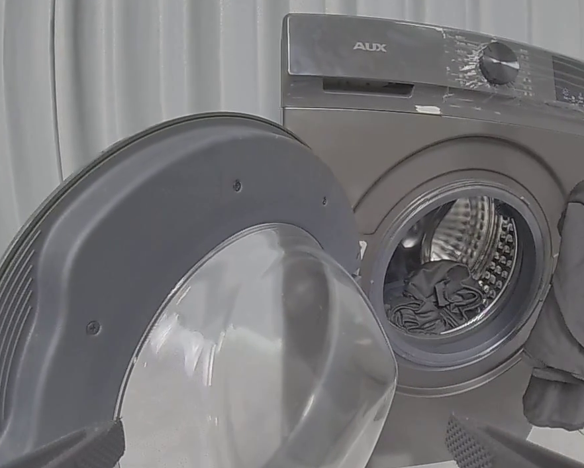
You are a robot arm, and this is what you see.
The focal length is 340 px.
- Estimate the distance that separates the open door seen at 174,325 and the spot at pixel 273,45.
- 36.0 inches
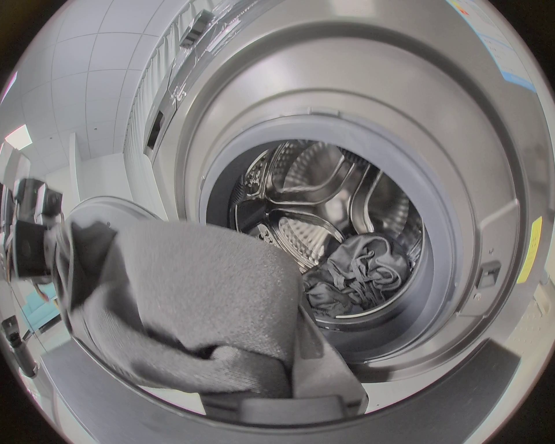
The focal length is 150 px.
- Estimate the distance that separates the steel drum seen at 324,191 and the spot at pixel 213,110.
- 12.5 inches
